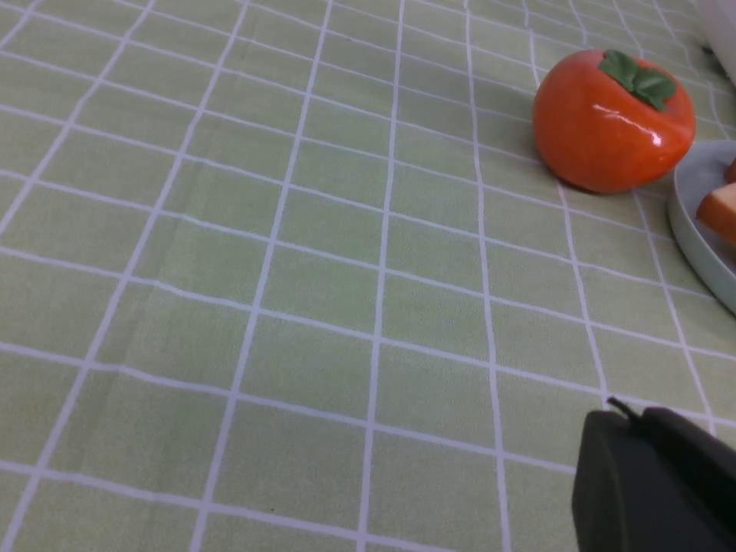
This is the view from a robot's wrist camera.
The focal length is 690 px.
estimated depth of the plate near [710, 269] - 0.335 m.
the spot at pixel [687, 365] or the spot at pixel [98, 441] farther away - The spot at pixel [687, 365].
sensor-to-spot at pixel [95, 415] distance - 0.205 m.
